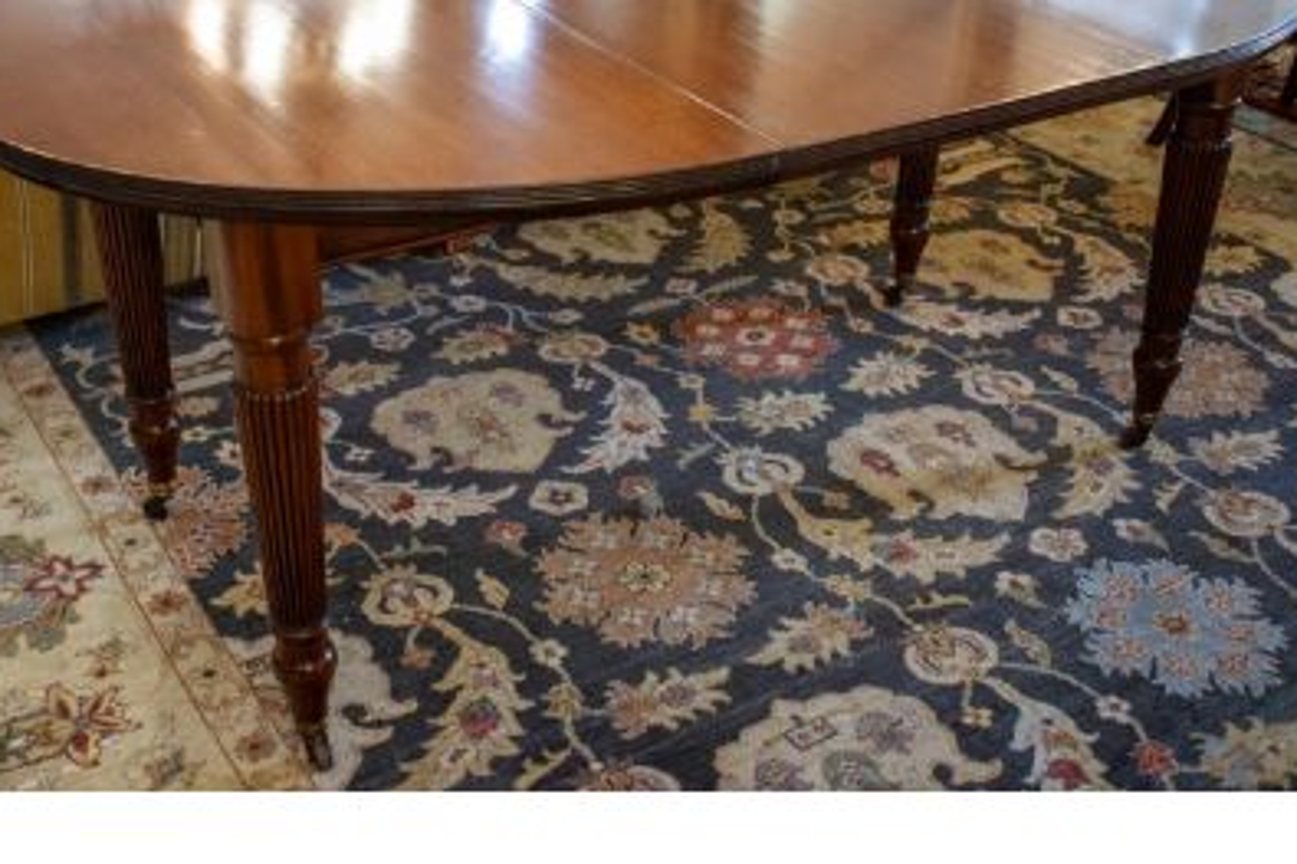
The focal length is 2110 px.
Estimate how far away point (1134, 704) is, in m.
2.979
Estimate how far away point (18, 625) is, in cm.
308.2
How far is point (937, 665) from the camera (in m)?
3.042
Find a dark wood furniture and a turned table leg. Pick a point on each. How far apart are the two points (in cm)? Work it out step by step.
Dark wood furniture: pixel (595, 93), depth ≈ 261.2 cm
Turned table leg: pixel (280, 448), depth ≈ 261.8 cm
Difference in the image plane ≈ 58.9 cm
Depth difference = 261.8 − 261.2 = 0.6 cm
Straight-line distance = √(difference in the image plane² + depth difference²) = √(58.9² + 0.6²) = 58.9 cm
